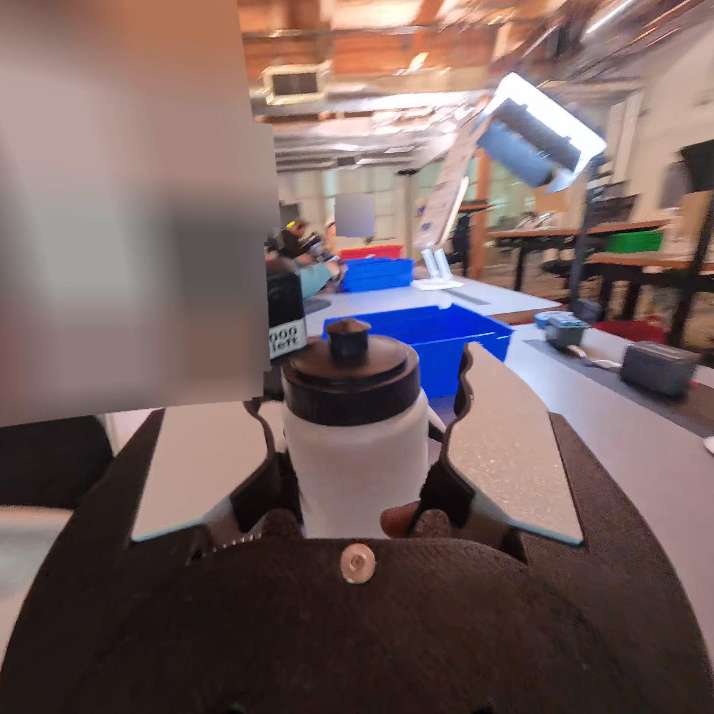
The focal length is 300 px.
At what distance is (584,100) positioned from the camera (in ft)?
14.144

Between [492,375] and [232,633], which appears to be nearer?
[232,633]

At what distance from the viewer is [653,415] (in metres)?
0.396

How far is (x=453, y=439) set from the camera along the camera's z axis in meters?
0.078

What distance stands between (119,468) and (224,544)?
30 mm

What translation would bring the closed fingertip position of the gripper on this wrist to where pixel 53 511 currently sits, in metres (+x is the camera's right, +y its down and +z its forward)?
(-0.176, 0.098, 0.031)

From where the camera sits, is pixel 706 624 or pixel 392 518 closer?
pixel 392 518

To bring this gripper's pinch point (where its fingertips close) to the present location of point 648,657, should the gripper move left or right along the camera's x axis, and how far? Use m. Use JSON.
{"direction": "right", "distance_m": 0.045}

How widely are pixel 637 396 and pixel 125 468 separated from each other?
598 mm

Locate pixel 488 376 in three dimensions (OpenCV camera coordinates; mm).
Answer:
(44, 6, 101)

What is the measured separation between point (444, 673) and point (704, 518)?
383 millimetres

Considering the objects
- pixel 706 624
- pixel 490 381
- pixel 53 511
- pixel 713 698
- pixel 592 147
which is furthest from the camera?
pixel 592 147

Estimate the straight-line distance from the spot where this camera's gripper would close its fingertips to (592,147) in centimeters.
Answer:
87.4

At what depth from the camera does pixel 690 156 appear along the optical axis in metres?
1.314

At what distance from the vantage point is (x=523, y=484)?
6.7 centimetres

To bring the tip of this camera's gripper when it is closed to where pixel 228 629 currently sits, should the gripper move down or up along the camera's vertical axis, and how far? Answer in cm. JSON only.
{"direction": "down", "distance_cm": 4.7}

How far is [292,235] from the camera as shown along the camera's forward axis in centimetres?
115.6

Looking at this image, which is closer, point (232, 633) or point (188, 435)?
point (232, 633)

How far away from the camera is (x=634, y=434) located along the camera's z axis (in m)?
0.368

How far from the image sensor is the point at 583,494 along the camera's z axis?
0.066m

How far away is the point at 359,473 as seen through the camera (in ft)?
0.415

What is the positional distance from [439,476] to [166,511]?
59 millimetres

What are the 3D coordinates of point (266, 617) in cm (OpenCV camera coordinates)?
(-1.3, 3.8, 4.4)

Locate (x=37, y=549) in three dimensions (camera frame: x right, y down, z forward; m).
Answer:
(-0.174, 0.104, 0.163)

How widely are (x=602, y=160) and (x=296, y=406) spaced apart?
0.993 m

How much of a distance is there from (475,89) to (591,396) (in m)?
5.266

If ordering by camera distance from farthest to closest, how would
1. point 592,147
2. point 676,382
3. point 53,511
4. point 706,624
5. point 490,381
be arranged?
point 592,147 > point 676,382 > point 706,624 > point 53,511 > point 490,381
